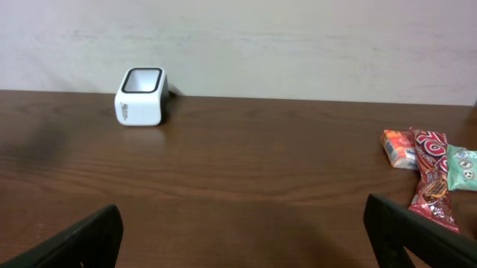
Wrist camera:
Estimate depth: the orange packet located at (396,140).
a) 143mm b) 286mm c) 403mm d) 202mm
c) 403mm
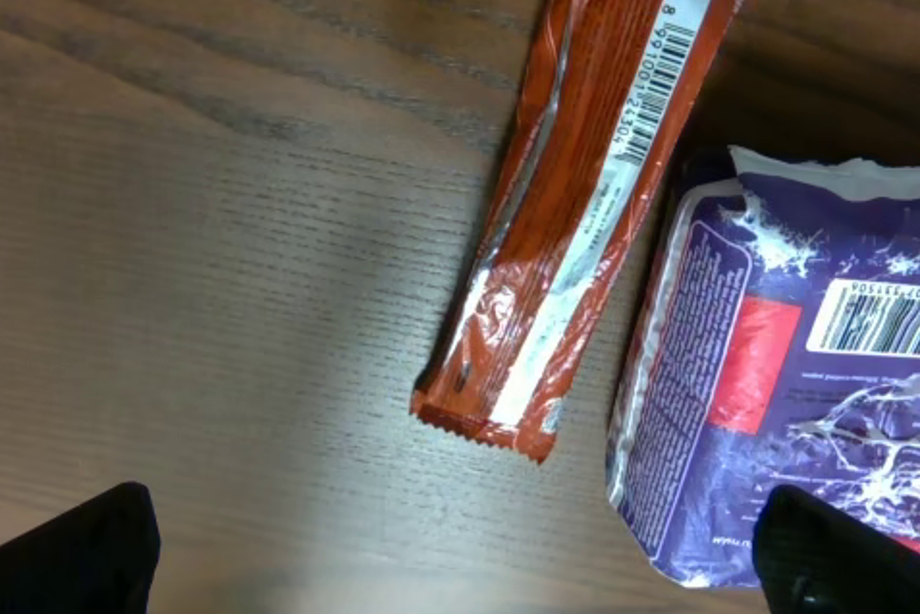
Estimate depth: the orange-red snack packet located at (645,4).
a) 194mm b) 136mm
b) 136mm
